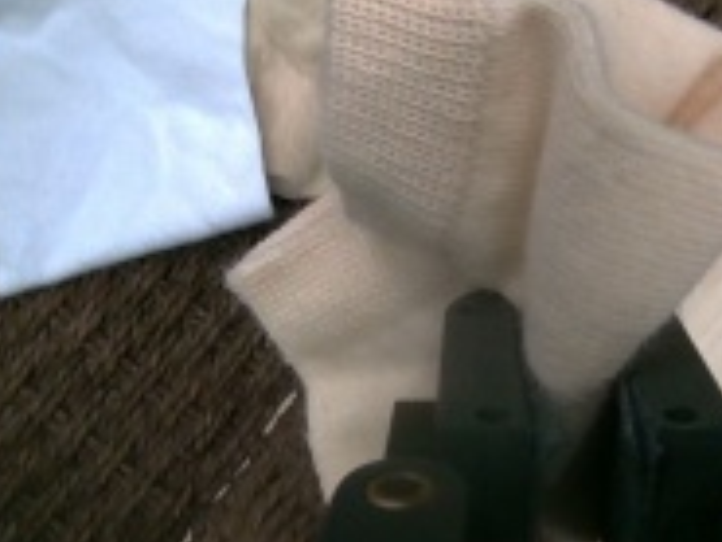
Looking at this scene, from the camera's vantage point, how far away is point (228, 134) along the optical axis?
25.6cm

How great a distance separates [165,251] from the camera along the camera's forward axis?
10.71 inches

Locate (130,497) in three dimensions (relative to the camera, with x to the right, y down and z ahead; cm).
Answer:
(-7.0, 7.0, 27.0)

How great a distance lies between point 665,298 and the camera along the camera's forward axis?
0.275 ft

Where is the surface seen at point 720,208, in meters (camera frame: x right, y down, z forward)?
(0.034, -0.006, 0.077)

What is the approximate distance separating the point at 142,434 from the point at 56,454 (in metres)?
0.025

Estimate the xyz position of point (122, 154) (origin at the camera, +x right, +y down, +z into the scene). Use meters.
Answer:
(-0.067, -0.033, 0.257)

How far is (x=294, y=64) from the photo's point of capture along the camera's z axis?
0.867 ft

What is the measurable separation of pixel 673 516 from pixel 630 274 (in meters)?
0.024

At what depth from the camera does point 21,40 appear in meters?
0.261

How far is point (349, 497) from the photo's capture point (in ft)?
0.232

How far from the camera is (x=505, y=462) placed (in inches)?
3.08

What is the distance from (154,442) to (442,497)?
216mm

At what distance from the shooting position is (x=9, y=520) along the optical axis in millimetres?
266

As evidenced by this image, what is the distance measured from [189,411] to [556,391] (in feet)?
0.643

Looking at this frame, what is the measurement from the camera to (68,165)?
0.256 m

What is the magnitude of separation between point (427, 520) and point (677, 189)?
38 mm
